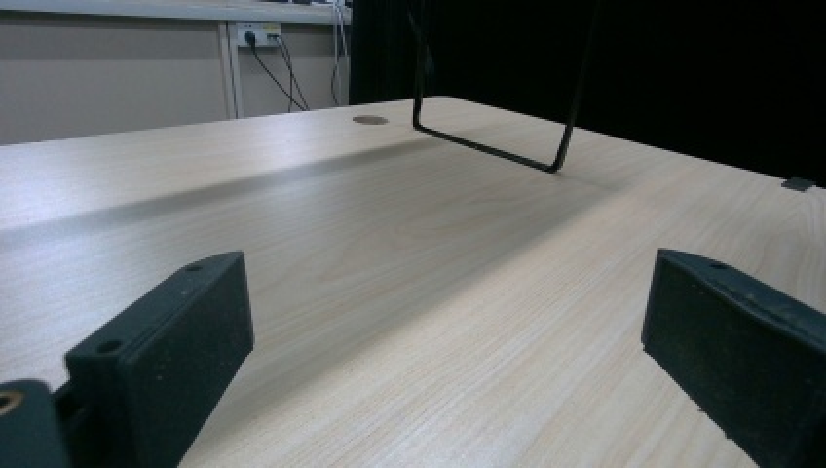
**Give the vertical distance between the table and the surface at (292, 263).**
0 inches.

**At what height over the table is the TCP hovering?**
3 inches.

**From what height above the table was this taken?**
5 inches.

